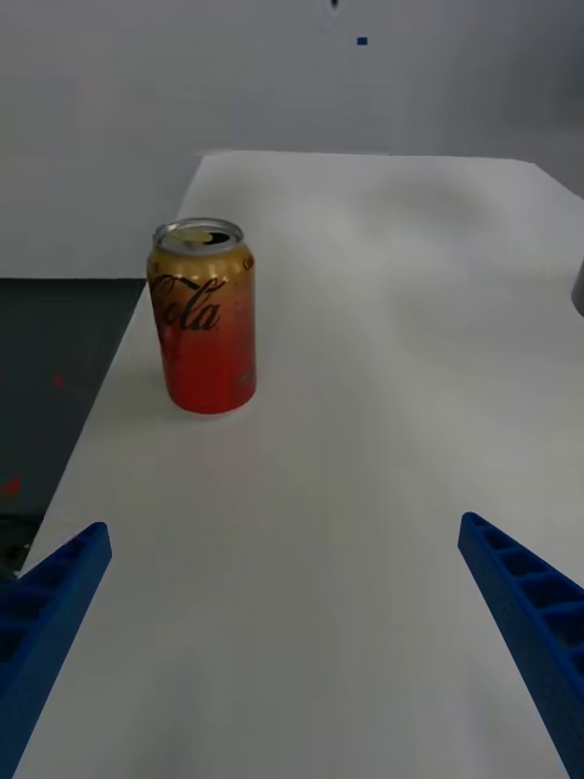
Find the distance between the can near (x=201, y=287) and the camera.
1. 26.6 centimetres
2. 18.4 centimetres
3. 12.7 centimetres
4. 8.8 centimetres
1
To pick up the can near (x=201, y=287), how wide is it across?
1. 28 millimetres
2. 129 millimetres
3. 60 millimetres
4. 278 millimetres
3
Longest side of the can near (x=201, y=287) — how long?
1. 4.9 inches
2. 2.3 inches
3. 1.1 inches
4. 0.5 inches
1
